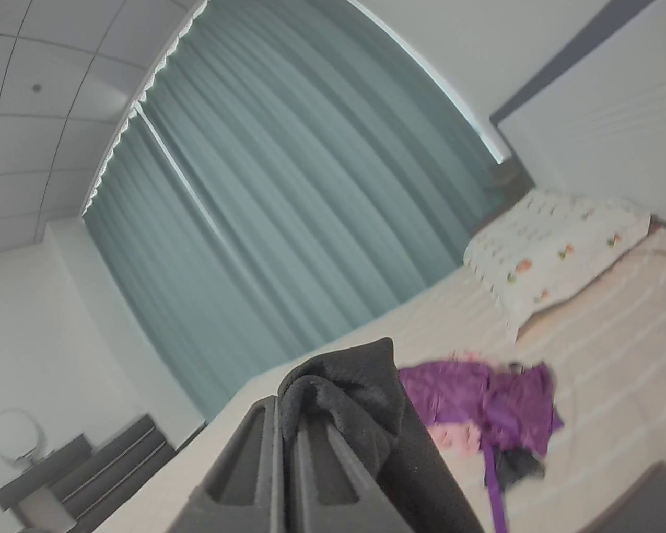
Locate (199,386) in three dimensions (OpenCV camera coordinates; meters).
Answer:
(-1.307, 1.237, 2.385)

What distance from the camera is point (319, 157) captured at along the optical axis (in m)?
1.557

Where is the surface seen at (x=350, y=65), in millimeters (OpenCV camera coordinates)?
(146, -1164, 1372)

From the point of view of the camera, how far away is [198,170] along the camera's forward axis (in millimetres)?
1782

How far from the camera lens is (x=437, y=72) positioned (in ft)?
3.966

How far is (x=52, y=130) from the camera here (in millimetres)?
1280

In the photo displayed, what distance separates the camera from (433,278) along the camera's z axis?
1.575m

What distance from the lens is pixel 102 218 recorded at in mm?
2245

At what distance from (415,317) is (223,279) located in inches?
57.30

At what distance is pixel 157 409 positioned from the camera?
215.4cm

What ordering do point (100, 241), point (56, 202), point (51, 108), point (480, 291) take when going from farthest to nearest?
point (100, 241)
point (56, 202)
point (51, 108)
point (480, 291)

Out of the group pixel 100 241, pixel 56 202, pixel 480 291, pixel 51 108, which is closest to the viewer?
pixel 480 291

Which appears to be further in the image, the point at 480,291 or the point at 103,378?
the point at 103,378

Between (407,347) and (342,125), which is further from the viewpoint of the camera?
(342,125)

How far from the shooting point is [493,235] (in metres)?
0.968

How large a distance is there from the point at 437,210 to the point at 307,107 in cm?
97.1

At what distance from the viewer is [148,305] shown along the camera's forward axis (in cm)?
229.9

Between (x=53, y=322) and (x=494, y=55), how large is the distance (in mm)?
3790

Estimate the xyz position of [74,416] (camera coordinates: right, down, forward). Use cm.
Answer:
(-235.0, 147.0, 160.9)

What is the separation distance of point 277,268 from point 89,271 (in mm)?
2264

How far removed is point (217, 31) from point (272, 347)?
244.8 centimetres

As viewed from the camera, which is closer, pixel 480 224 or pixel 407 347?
pixel 407 347

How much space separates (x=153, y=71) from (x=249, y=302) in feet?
7.001
